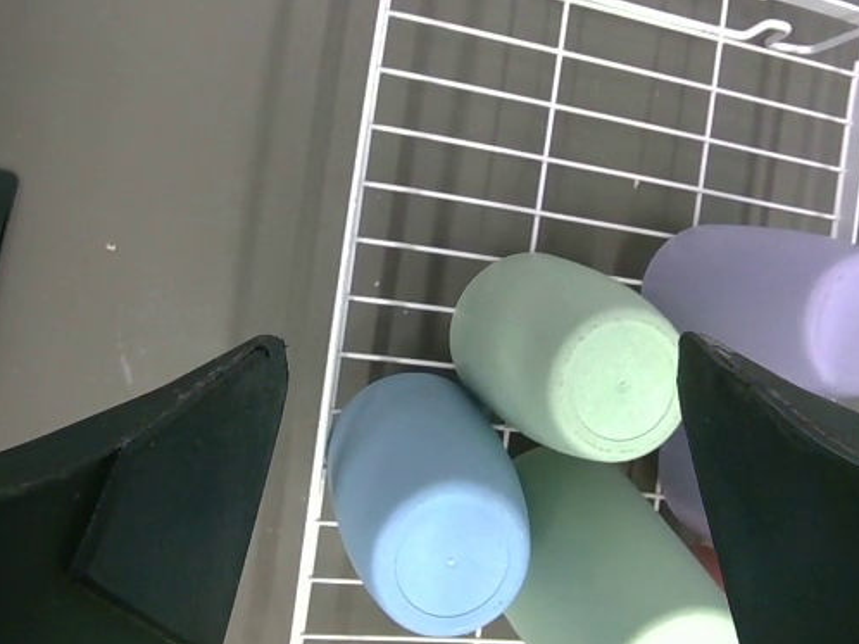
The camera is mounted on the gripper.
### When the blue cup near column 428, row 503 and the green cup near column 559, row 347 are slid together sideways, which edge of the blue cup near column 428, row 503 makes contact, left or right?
right

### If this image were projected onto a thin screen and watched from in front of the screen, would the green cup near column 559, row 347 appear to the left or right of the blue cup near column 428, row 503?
right

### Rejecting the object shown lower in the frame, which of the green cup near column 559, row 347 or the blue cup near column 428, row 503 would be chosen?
the green cup

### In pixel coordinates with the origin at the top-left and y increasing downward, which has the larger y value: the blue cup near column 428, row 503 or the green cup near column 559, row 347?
the blue cup

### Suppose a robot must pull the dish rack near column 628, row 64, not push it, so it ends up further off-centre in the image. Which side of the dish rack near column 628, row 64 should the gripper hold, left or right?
right

